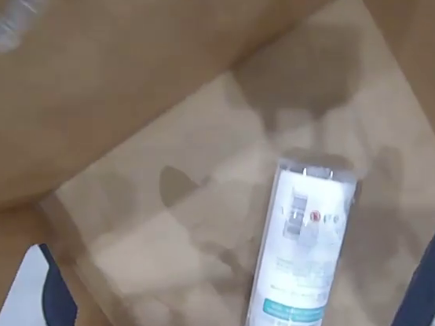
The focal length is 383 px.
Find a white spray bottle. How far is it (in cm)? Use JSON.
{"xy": [298, 254], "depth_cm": 18.4}
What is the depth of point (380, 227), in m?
0.219
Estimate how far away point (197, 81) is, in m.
0.198
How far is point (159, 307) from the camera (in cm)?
24.3
